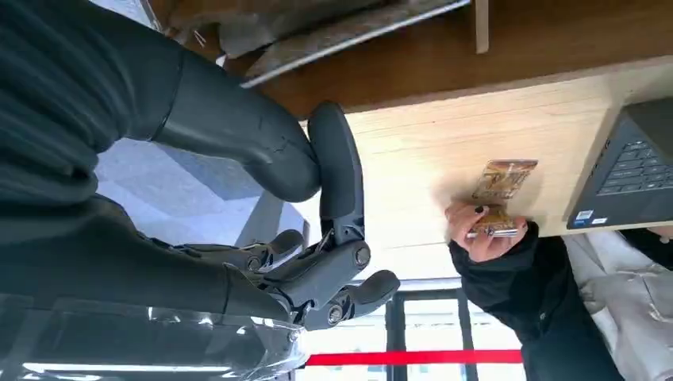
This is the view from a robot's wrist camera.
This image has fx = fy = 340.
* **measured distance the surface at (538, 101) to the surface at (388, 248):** 0.38 meters
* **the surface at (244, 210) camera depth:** 2.18 meters
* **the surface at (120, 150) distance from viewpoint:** 1.66 meters
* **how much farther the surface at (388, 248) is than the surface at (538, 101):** 0.32 meters
